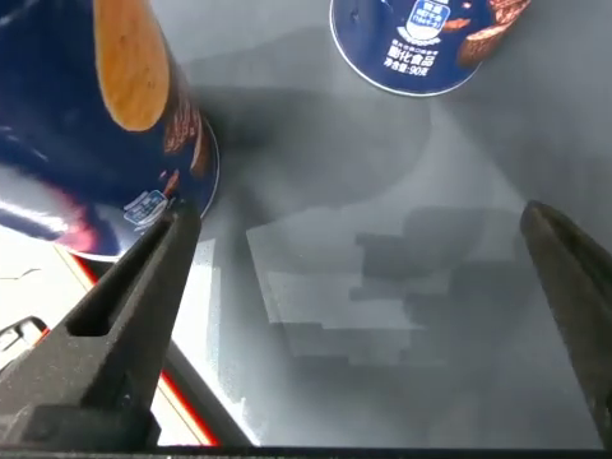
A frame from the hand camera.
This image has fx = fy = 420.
Quick one: depth of pixel 304,180? -> It's roughly 15.7cm from the lens.
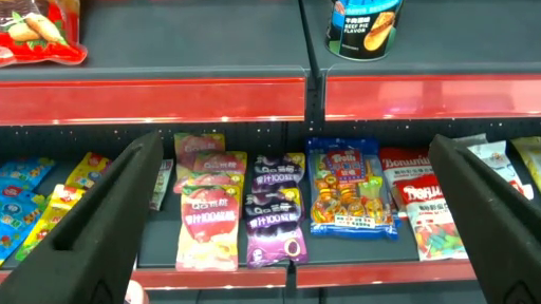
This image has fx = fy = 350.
Quick one: depth of pixel 356,17? -> It's roughly 30.8cm from the lens.
